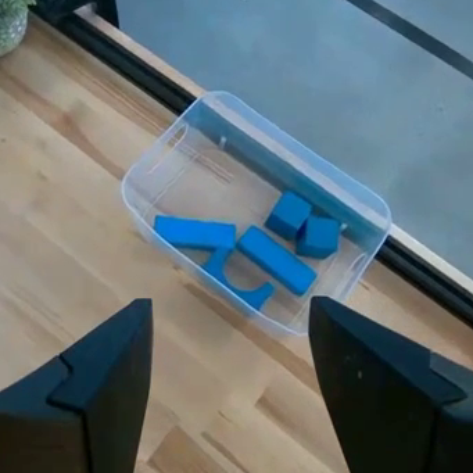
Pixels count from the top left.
forward end effector travel left to the blue cube at column 291, row 210 - 309 mm
the blue cube at column 291, row 210 left or right of hand - right
